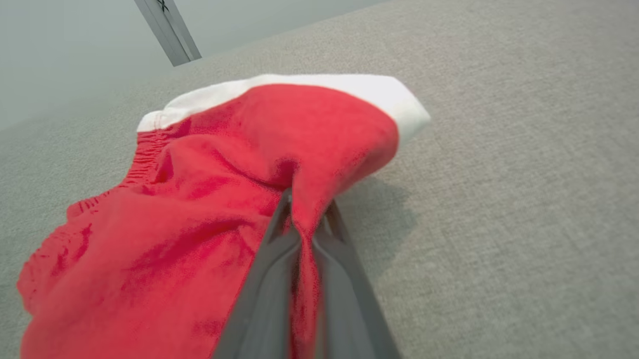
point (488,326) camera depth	0.116 metres
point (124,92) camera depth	0.349 metres
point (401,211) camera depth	0.154 metres
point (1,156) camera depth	0.311 metres
